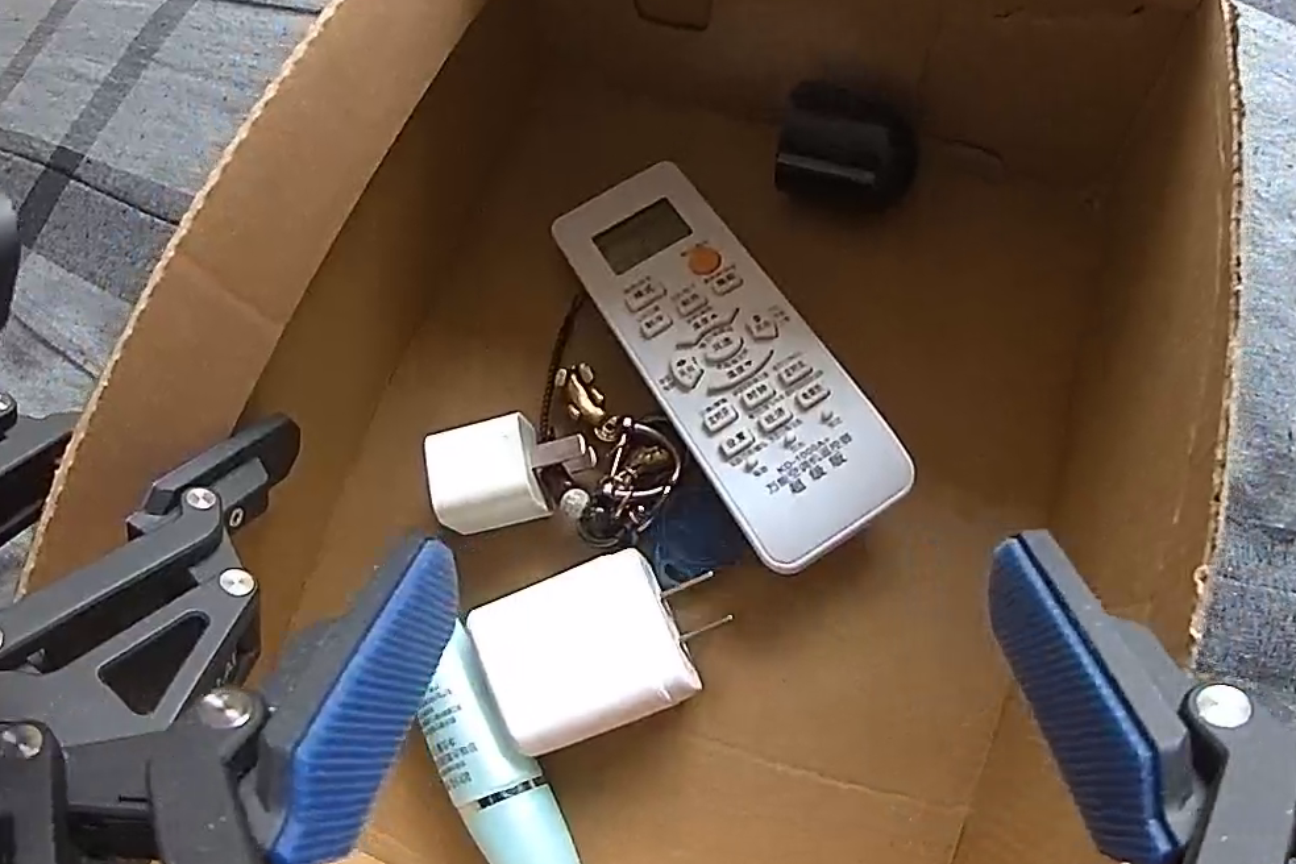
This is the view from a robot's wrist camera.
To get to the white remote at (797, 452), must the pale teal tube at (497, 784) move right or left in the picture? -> right
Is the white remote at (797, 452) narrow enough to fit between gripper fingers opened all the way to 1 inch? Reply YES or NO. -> NO
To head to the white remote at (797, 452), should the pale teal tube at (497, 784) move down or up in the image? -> up
